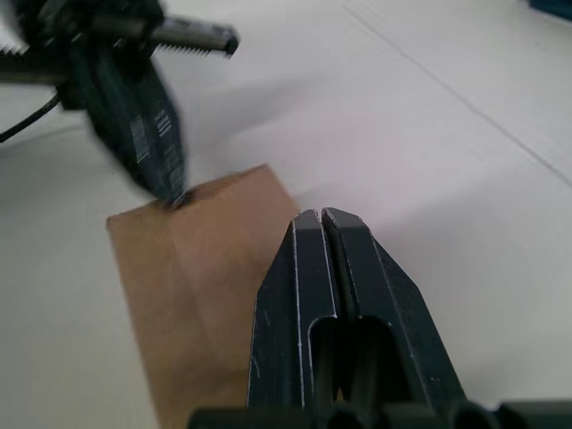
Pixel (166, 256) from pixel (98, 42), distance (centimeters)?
approximately 8.7 centimeters
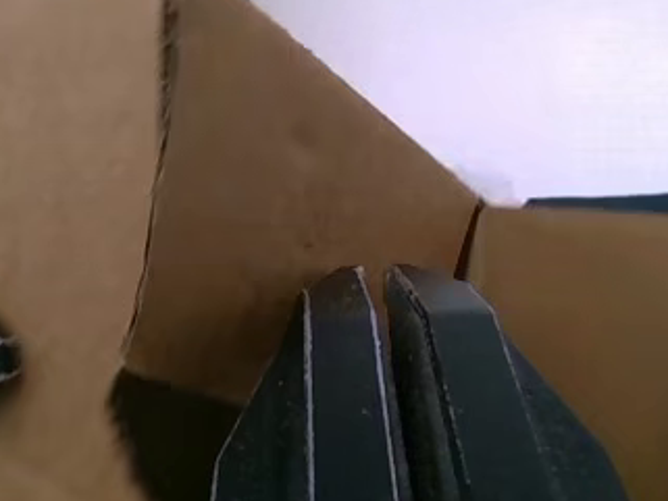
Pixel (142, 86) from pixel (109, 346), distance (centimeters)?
approximately 2.7 centimeters
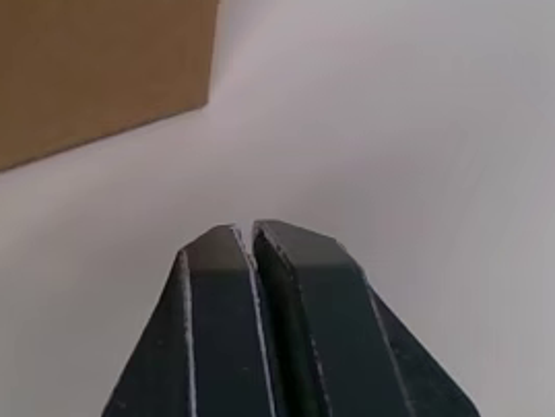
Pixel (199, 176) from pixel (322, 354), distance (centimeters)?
approximately 10.7 centimeters
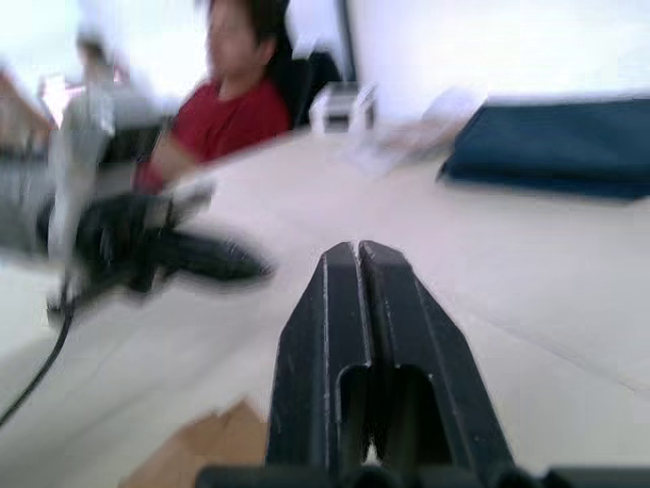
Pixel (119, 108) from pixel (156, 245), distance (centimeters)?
approximately 7.4 centimeters
